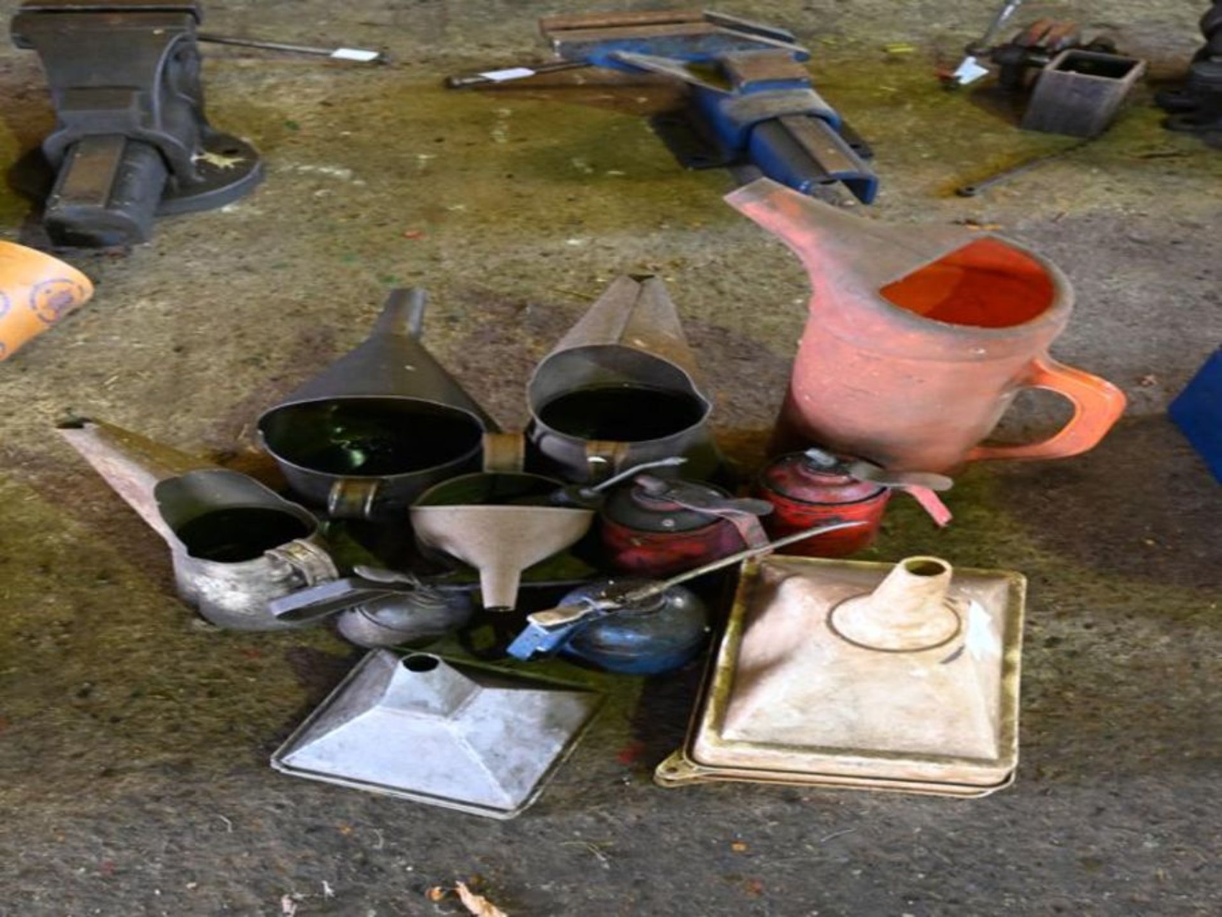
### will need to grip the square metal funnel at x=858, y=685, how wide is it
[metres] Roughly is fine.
Roughly 0.23 m.

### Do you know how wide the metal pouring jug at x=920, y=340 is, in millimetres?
Best guess: 202 mm.

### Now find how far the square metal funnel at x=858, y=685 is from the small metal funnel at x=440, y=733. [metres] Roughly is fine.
It comes to 0.31 m.

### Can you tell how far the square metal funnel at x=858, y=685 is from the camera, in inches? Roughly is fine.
The camera is 54 in from the square metal funnel at x=858, y=685.

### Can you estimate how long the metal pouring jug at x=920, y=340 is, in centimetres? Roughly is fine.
Roughly 36 cm.

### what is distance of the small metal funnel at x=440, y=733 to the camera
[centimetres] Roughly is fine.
Roughly 138 cm from the viewpoint.

